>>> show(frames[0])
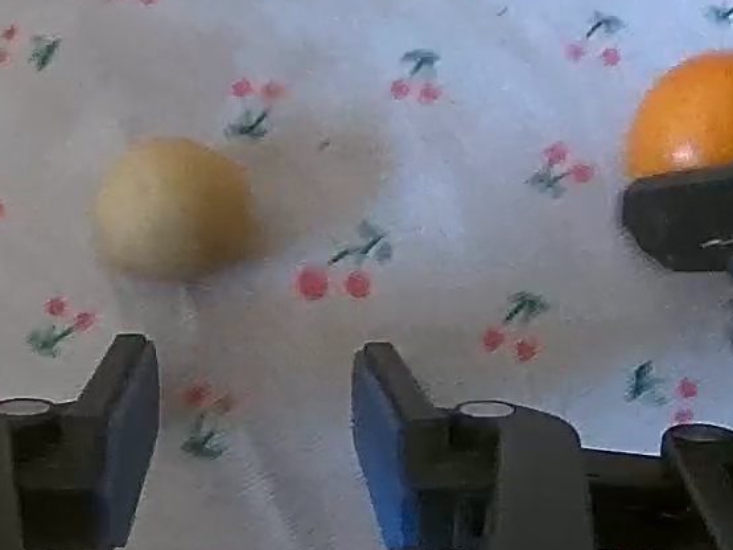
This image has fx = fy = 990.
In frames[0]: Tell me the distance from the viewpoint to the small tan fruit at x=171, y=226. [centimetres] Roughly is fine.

17

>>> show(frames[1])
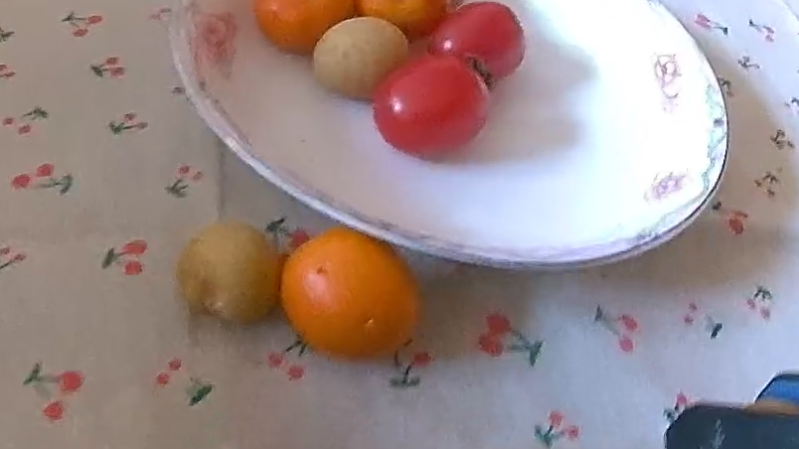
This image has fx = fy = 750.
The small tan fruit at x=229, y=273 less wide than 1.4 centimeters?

Nope.

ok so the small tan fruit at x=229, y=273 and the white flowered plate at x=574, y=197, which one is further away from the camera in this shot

white flowered plate

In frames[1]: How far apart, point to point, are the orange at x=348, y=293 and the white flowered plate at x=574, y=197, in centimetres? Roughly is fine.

10

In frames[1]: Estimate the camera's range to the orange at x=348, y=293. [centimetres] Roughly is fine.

18

